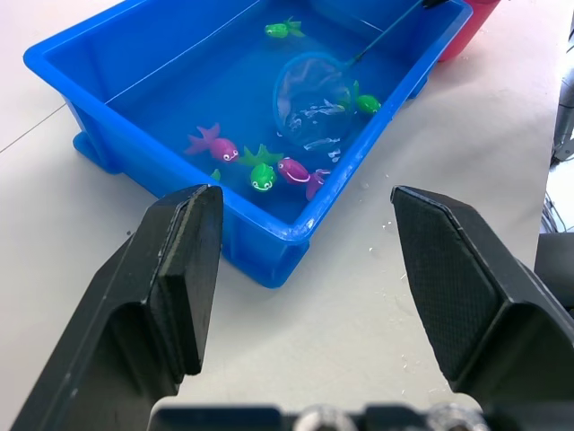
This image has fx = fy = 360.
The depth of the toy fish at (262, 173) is 24 centimetres.
